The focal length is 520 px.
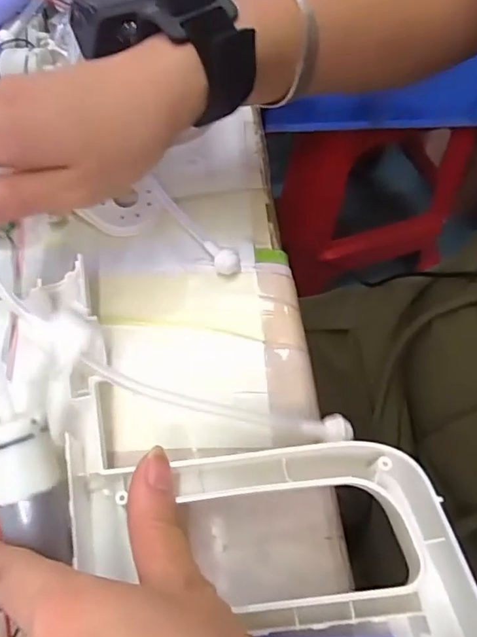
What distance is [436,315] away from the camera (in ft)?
1.17

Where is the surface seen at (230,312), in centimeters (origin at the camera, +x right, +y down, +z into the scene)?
(-0.6, -0.4, 27.2)

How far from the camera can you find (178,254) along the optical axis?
0.932 ft

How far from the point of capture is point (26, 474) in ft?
0.61

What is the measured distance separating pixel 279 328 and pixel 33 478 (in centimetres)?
13.9

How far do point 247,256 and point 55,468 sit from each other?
15.2cm

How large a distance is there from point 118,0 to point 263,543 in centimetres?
25.1

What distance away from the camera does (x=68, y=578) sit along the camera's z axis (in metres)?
0.15

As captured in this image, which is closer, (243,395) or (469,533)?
(243,395)

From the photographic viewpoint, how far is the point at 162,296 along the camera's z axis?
0.896 feet

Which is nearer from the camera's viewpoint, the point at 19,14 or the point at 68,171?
the point at 68,171

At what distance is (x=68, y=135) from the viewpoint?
18.7 cm

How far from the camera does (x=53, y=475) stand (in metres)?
0.19

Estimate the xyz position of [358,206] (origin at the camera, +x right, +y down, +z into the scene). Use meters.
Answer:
(0.262, -0.256, 1.188)

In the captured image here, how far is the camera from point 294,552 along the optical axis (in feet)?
0.73

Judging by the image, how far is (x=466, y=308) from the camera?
347 millimetres

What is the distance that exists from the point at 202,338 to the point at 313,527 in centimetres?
9.6

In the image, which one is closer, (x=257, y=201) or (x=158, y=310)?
(x=158, y=310)

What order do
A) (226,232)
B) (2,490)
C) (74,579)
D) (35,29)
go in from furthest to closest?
(35,29) → (226,232) → (2,490) → (74,579)

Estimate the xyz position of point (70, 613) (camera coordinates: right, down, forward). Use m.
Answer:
(-0.045, 0.077, 0.139)

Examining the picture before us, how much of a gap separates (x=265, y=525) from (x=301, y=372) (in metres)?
0.07

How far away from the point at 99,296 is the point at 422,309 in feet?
0.71

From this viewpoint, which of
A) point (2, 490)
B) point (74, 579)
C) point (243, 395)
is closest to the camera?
point (74, 579)
